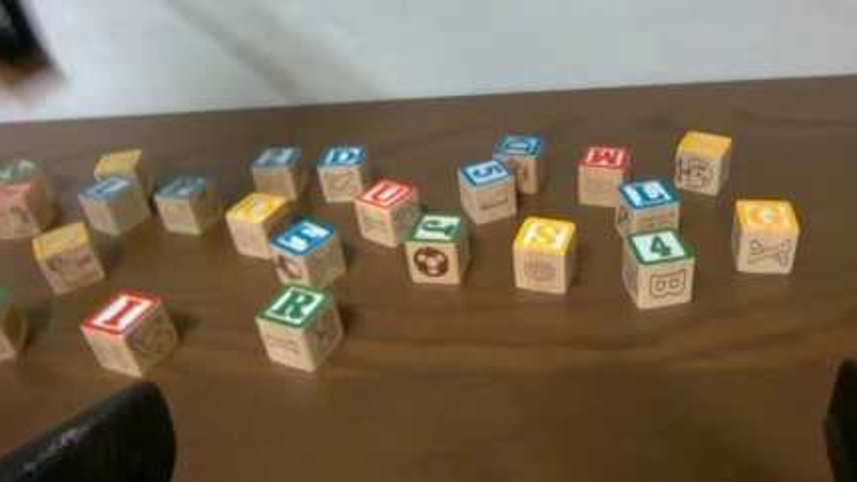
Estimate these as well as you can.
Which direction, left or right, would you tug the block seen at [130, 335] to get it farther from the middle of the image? left
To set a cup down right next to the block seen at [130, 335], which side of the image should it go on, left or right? left
